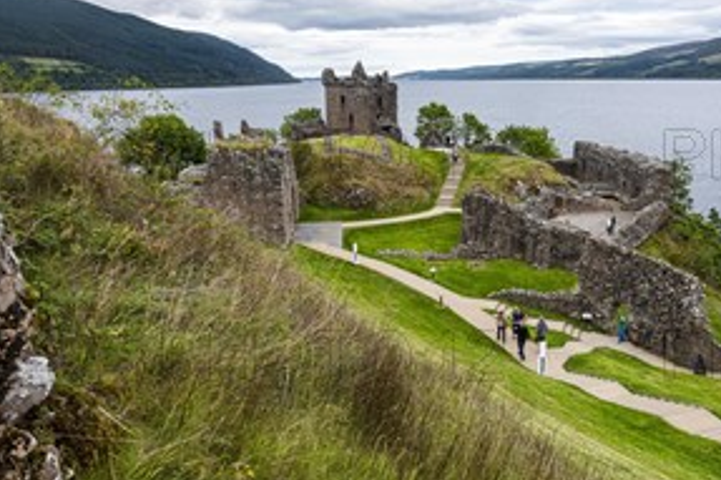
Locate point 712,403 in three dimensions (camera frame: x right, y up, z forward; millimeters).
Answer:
(10406, -4817, 21529)

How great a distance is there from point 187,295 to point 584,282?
97.0 feet

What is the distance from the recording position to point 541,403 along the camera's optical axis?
49.9 ft

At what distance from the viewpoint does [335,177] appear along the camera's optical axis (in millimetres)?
53940

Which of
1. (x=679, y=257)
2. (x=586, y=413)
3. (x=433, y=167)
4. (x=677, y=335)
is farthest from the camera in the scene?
(x=433, y=167)

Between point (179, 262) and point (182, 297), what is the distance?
140cm

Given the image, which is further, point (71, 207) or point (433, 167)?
point (433, 167)

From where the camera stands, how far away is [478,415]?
7210 mm

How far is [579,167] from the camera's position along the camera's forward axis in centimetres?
6886

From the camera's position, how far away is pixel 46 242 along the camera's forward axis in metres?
6.53

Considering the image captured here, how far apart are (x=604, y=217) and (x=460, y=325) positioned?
26.8 meters

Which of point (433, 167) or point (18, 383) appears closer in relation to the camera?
point (18, 383)

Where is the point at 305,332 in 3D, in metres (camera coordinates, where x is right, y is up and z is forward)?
(-0.50, -0.86, 7.02)

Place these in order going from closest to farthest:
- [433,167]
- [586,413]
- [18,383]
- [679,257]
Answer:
1. [18,383]
2. [586,413]
3. [679,257]
4. [433,167]

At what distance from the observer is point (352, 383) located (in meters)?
6.65

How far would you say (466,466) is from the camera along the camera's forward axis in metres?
5.80

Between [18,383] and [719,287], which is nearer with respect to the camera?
[18,383]

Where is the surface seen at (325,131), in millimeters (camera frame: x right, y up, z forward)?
(-3522, 11333, 78264)

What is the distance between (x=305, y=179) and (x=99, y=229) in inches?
1860

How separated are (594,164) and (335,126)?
27733mm

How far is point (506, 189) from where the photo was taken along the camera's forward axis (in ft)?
186

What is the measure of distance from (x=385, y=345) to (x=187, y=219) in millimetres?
3280

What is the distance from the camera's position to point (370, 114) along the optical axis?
7804 centimetres
